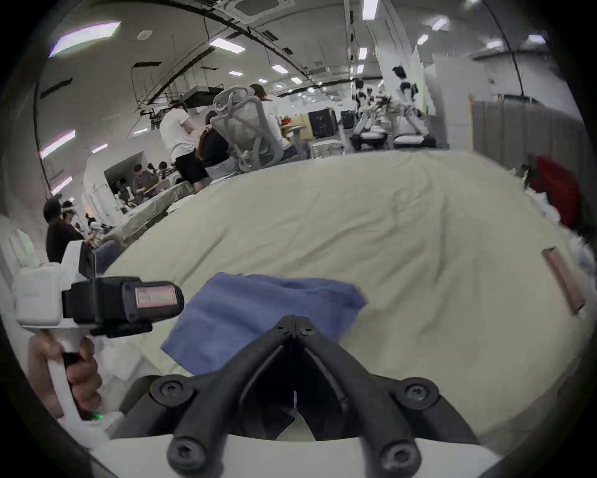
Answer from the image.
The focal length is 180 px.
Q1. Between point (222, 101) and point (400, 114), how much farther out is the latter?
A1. 120.0 cm, approximately.

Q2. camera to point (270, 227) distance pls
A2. It's 42.7 cm away.

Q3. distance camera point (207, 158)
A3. 153.3 cm, roughly.

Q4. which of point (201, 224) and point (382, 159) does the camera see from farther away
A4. Point (382, 159).

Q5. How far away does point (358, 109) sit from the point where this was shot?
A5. Close to 275.6 cm.

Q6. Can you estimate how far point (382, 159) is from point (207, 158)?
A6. Somewhere around 161.3 cm.

